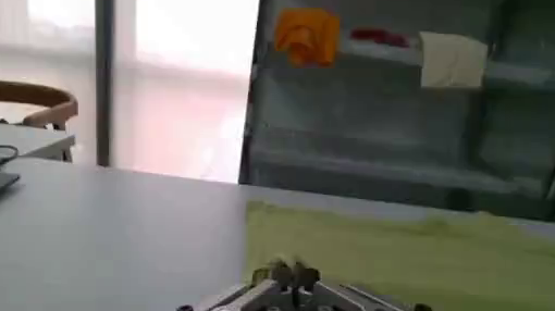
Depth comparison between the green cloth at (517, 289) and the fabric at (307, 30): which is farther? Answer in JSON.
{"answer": "fabric"}

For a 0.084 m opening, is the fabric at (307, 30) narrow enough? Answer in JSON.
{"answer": false}

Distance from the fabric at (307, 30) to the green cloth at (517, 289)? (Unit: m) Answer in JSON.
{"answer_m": 0.856}

